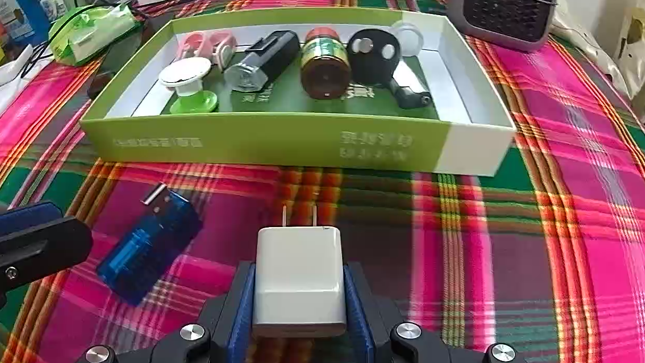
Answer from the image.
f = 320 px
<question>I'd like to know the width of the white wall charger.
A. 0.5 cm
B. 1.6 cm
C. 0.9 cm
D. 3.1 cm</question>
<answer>D</answer>
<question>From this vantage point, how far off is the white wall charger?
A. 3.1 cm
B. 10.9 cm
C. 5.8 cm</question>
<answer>B</answer>
